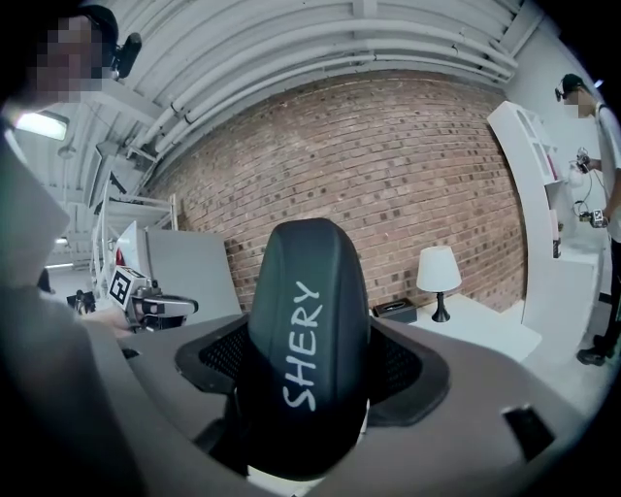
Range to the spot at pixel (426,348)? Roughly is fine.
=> Looks like 5 centimetres.
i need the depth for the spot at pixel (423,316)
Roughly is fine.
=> Close to 64 centimetres.
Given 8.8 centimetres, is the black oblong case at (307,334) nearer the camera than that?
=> Yes
